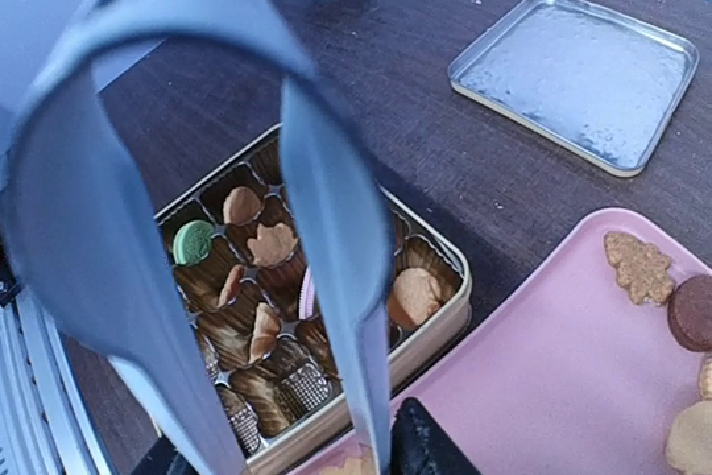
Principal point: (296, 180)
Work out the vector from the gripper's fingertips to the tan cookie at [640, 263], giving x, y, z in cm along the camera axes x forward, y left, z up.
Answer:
[11.3, -19.9, 0.6]
